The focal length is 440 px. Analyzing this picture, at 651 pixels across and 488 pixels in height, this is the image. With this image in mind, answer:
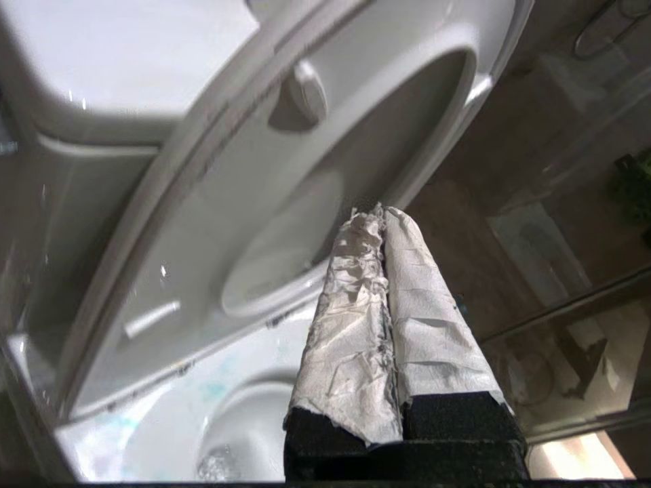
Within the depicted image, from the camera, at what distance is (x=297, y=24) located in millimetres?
219

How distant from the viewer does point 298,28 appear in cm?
21.9

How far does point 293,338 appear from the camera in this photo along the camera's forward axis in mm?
590

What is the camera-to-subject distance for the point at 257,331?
565mm

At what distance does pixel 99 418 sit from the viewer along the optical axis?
1.397 feet

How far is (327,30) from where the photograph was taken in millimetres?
220
